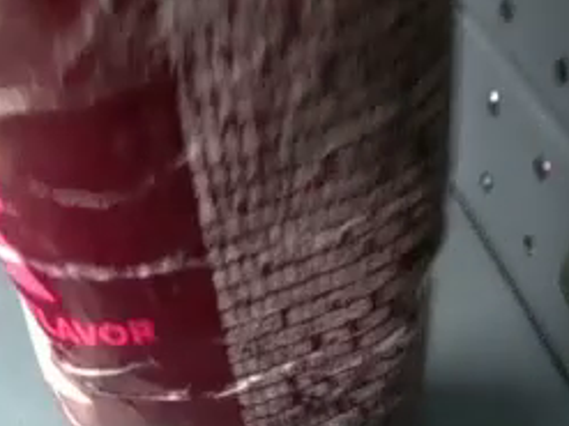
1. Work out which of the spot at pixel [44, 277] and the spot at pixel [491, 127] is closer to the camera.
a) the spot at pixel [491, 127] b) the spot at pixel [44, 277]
b) the spot at pixel [44, 277]
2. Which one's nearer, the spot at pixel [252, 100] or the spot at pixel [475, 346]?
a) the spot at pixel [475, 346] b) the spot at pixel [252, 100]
b) the spot at pixel [252, 100]
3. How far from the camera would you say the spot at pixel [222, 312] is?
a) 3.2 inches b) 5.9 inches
a) 3.2 inches
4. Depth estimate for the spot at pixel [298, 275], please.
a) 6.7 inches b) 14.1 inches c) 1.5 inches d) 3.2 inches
d) 3.2 inches
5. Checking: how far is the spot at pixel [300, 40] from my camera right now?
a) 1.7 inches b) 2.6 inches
b) 2.6 inches
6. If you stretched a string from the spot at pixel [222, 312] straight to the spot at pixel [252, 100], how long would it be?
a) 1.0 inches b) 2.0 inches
a) 1.0 inches
